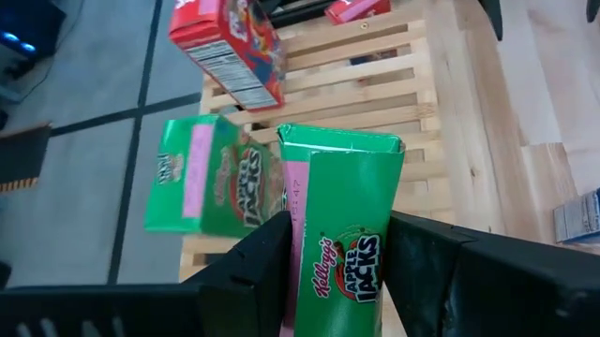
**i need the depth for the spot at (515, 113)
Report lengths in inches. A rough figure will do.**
Roughly 15 inches from the viewpoint.

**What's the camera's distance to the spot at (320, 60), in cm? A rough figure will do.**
Roughly 32 centimeters from the viewpoint.

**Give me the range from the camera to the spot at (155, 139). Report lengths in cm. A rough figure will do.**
About 175 centimeters from the camera.

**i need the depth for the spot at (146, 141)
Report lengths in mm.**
1775 millimeters, roughly.

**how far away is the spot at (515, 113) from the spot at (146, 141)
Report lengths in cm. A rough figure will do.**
Somewhere around 183 centimeters.

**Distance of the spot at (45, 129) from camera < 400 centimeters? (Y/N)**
Y.

